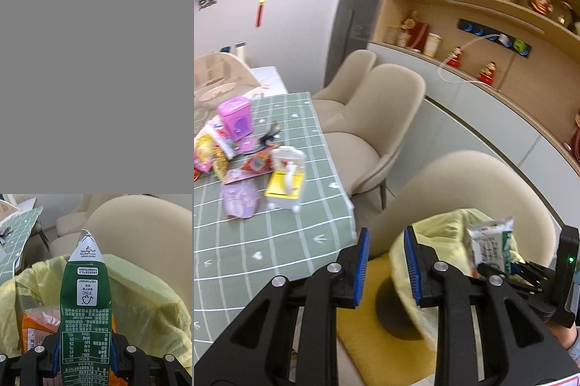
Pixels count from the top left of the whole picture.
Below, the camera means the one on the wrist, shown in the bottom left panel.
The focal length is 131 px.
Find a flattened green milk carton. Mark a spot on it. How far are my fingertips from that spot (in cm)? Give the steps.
Where the fingertips would meet: pixel (85, 328), depth ≈ 12.9 cm
Flattened green milk carton: pixel (85, 319), depth ≈ 8.5 cm
Ahead = object depth - fingertip depth = 8.5 - 12.9 = -4.4 cm
Right of the fingertips ≈ 0.0 cm
Down from the fingertips ≈ -1.9 cm
Straight-line distance = √(ahead² + right² + down²) = √((-4.4)² + 0.0² + (-1.9)²) = 4.8 cm
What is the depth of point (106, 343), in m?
0.084
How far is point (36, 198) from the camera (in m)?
0.935
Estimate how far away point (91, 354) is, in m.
0.082
